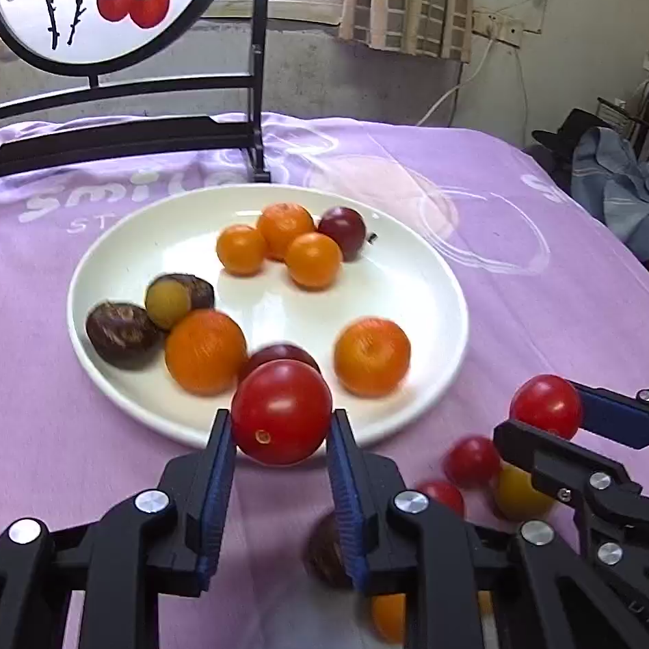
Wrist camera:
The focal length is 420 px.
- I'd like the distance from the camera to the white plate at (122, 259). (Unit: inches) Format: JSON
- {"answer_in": 11.4}
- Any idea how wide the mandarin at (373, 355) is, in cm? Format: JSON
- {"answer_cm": 4.2}
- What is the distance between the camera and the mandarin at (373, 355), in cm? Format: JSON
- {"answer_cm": 21.3}
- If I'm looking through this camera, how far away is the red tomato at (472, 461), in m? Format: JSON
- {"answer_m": 0.188}
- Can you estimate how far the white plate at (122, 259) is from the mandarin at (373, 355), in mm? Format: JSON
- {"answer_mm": 190}
